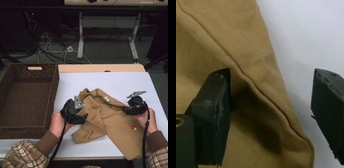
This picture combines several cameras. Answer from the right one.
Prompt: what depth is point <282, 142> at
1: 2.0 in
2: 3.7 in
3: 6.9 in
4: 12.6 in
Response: 2

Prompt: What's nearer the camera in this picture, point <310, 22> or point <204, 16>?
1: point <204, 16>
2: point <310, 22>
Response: 1

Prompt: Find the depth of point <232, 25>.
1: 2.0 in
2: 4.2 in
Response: 2

